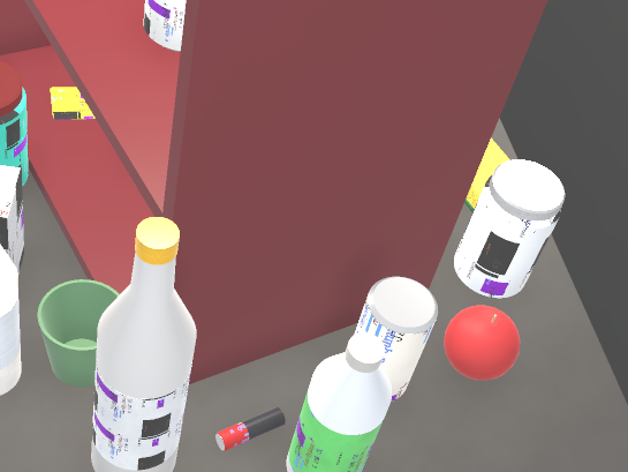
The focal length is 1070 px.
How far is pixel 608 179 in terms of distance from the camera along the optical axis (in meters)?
1.274

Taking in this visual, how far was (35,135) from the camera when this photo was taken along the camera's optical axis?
46.47 inches

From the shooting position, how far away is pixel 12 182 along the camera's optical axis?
0.984m

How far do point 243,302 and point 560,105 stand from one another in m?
0.609

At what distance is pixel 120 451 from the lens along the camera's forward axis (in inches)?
34.92

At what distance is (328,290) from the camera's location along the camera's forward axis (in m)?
1.027

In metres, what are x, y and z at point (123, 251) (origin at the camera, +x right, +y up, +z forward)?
(-0.195, -0.015, 1.094)

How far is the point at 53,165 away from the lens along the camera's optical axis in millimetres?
1155

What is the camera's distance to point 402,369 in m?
1.003

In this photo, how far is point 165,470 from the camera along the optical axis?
36.70 inches

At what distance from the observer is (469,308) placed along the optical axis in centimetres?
107.0

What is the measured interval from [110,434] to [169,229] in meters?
0.222

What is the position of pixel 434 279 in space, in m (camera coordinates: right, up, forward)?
(0.132, -0.048, 1.167)

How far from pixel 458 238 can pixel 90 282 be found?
437 mm

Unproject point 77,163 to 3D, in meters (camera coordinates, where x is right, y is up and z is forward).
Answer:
(-0.257, 0.079, 1.164)
